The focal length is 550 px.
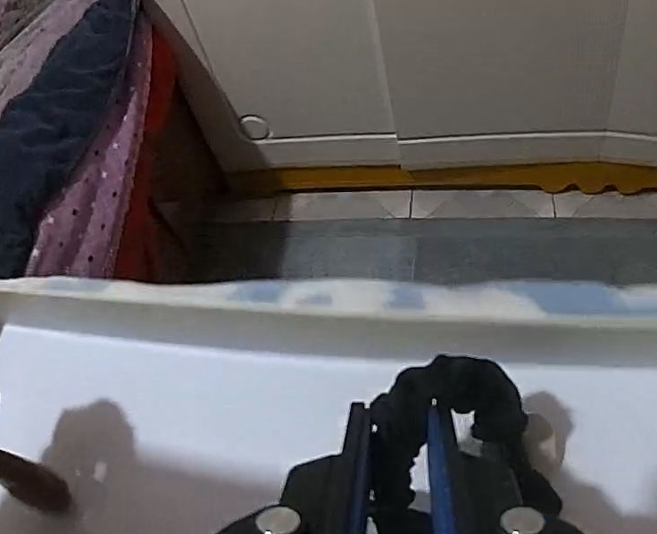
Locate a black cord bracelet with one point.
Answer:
(469, 393)

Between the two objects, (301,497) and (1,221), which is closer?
(301,497)

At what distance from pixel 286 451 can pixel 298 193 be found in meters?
1.088

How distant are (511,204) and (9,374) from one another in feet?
3.443

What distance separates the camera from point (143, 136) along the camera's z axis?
817 millimetres

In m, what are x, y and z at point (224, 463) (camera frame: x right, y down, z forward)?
(-0.035, 0.064, 0.169)

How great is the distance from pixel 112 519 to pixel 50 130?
66.9 centimetres

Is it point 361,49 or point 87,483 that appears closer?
point 87,483

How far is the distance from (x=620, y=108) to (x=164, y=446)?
3.170ft

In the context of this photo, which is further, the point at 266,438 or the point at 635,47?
the point at 635,47

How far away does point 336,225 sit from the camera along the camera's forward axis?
116.3 cm

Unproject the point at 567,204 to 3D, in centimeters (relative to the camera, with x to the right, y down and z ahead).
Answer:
(49.8, -13.3, 107.0)

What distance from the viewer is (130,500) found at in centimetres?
16.9

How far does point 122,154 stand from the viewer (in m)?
0.758

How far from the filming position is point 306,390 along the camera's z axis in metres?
0.176

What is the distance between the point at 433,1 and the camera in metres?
0.767

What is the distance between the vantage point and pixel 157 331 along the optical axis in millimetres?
188

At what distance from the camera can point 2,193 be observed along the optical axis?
0.625 m
